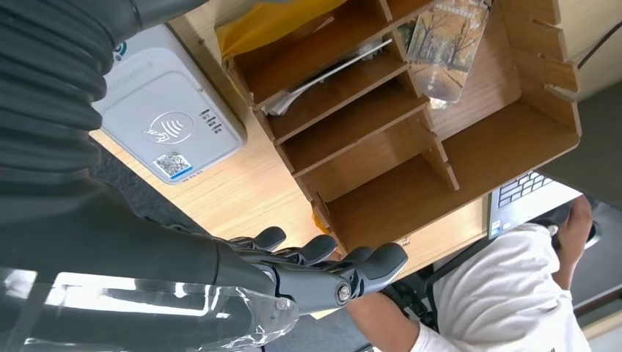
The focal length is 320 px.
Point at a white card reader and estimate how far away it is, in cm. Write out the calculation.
Location: (170, 121)
Edge pixels: (119, 142), (205, 78)
Size in pixels = √((205 − 119)² + (142 − 78)²) = 107 px
Physical size ≈ 8.3 cm
Distance = focal length × physical size / size in pixels = 320 × 8.3 / 107 = 24.8 cm
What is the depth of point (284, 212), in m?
0.389
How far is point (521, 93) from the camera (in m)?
0.256
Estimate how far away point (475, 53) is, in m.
0.238
